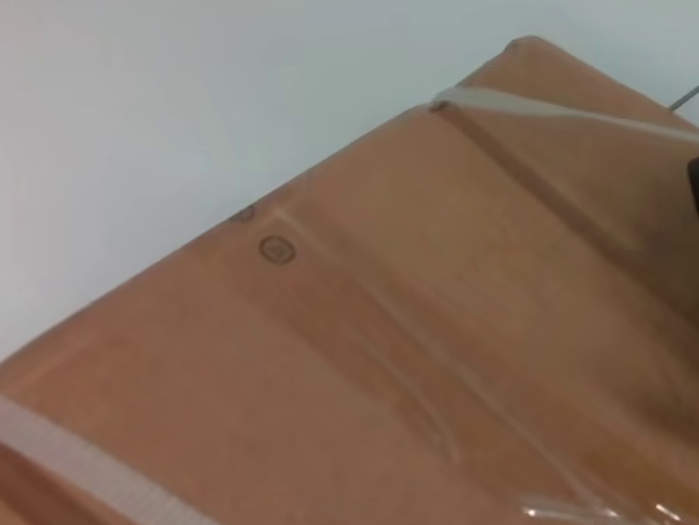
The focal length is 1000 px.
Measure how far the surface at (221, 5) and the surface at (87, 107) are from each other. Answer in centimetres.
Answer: 14.6 centimetres or so.
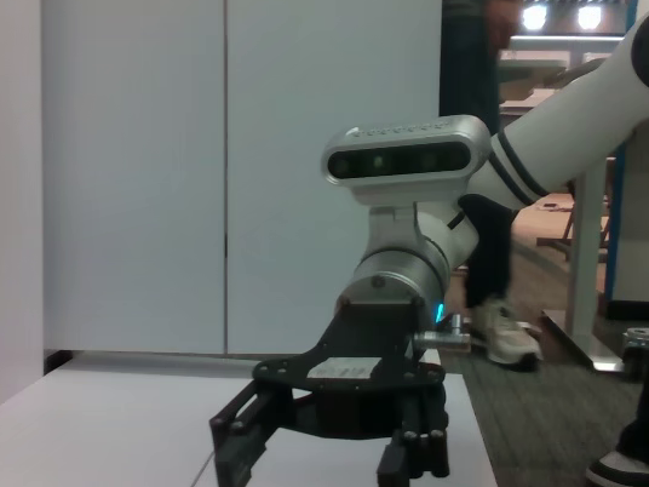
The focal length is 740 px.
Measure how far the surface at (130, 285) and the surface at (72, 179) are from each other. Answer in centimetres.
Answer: 21.9 centimetres or so.
